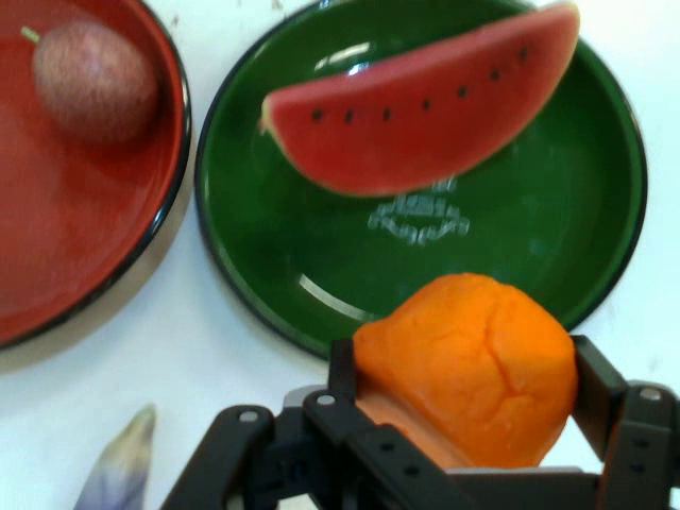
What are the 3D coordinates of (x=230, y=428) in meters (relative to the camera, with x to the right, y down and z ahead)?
(-0.021, 0.033, 0.123)

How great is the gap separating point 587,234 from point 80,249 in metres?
0.27

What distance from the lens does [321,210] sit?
35.3 centimetres

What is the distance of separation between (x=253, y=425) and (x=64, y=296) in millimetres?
223

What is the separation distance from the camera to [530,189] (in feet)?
1.15

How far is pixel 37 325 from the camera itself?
300 millimetres

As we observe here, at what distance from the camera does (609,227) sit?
0.33 metres

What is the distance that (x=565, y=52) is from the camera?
0.30 metres

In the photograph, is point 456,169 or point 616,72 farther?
point 616,72

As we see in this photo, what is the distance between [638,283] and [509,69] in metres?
0.13

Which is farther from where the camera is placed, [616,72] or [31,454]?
[616,72]

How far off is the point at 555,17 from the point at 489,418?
0.20 metres

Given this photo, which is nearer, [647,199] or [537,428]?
[537,428]

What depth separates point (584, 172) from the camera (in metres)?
0.35

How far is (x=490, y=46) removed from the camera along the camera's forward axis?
0.936 feet

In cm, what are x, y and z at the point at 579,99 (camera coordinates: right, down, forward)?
(12.8, -8.3, 34.7)

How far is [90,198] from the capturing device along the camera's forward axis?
0.36 metres

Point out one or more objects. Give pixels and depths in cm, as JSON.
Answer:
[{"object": "orange fruit", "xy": [469, 368], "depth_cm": 15.5}, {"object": "watermelon slice", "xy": [425, 107], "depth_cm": 29.9}, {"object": "green plate", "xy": [554, 214], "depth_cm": 34.4}, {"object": "red plate", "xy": [63, 243], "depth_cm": 35.5}]
